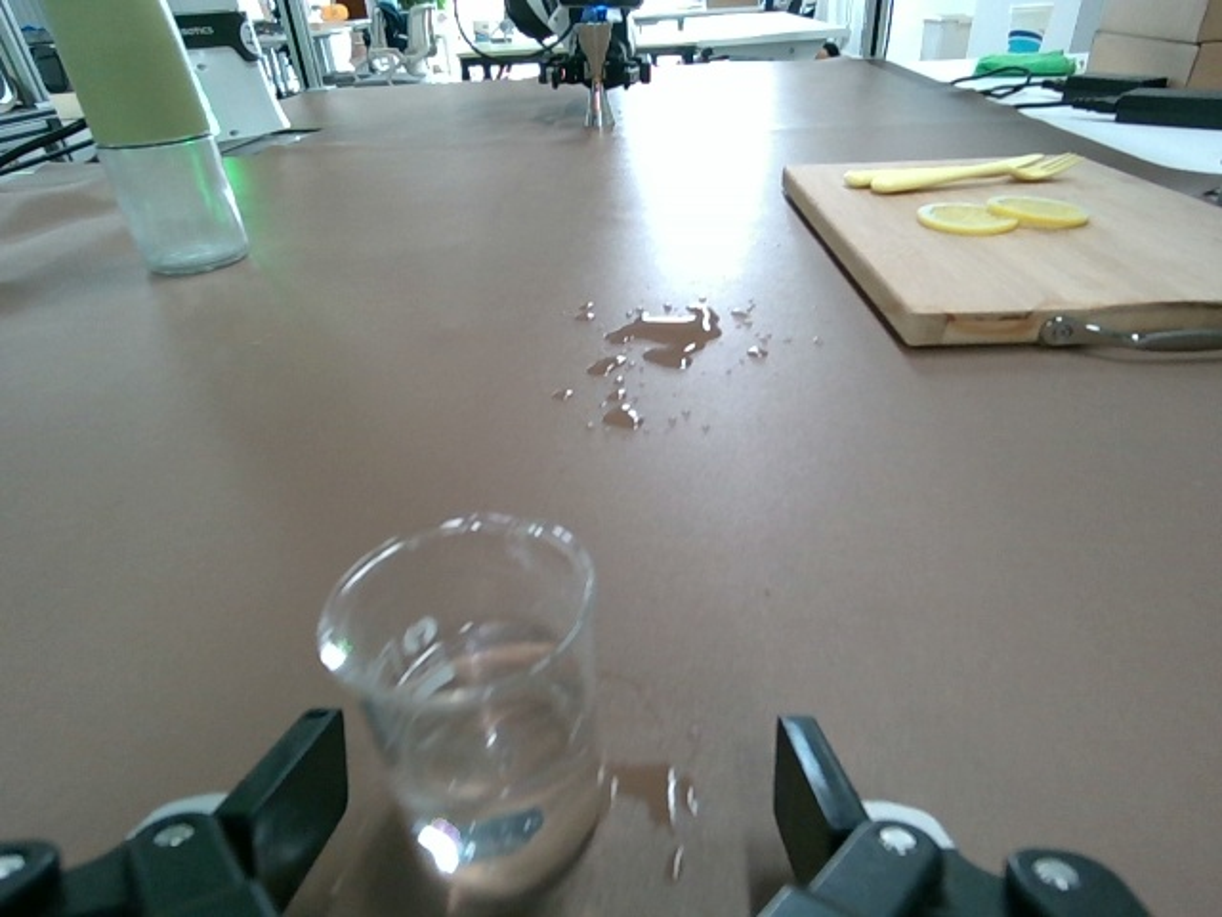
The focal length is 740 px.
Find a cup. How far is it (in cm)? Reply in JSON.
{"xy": [455, 629], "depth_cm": 20.7}
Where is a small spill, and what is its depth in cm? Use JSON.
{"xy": [608, 363], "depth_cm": 35.0}
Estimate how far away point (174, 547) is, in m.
0.247
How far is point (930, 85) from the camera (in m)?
1.120
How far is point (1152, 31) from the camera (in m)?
0.943
